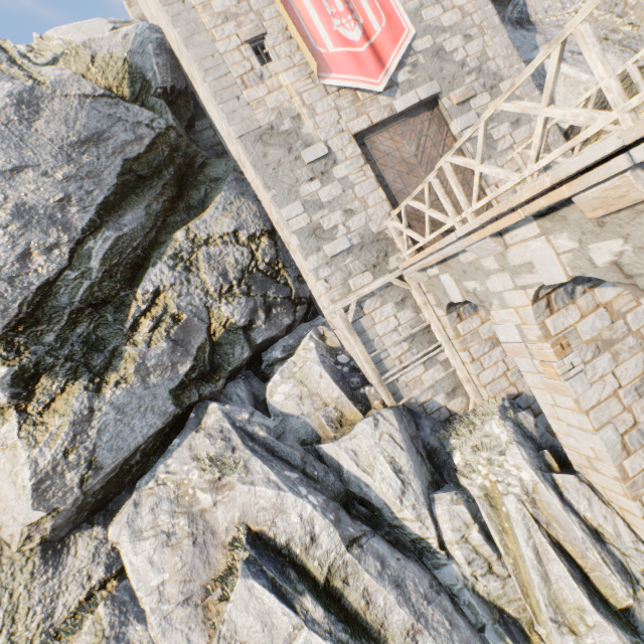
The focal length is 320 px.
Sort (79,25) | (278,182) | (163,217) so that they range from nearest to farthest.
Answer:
(278,182) → (163,217) → (79,25)

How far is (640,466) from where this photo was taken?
5.96 m

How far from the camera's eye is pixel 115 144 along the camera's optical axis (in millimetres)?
9305

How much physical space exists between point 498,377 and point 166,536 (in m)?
9.16

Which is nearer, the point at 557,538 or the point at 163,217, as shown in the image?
the point at 557,538

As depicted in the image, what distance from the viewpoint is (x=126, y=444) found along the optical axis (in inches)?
307

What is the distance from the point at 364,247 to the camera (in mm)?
9188

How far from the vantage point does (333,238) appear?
9.09m

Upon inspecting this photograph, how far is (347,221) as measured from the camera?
30.0 feet

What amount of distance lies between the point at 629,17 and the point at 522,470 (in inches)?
569

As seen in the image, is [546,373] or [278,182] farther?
[278,182]

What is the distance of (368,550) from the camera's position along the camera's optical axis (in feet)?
21.6

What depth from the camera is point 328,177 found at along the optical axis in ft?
30.0

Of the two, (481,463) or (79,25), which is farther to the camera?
(79,25)

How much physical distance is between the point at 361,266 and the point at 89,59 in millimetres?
11664

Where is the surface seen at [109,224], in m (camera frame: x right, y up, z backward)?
(-5.79, 2.64, -8.76)

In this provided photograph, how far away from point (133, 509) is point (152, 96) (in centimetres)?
1199

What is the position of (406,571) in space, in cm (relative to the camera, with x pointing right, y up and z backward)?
(169, -502, -648)

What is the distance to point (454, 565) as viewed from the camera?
22.5 ft

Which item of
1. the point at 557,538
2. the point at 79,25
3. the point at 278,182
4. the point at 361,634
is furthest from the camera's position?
the point at 79,25

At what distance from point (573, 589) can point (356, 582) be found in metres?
3.93

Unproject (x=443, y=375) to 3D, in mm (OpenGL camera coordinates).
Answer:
(3439, -1527, -9133)

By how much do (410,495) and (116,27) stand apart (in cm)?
1844
